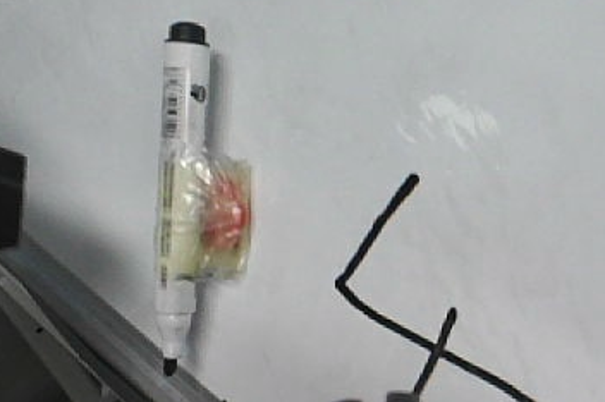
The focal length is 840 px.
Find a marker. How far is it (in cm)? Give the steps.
Pixel: (184, 50)
Opposite edges: (173, 373), (188, 23)
Span in the image = √((188 - 173)² + (373 - 23)²) = 350 px
Physical span ≈ 12.8 cm
Depth = focal length · physical span / span in the image = 840 · 12.8 / 350 = 30.7 cm
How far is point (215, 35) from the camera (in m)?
0.326
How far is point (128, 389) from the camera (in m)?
0.355
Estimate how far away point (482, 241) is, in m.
0.262
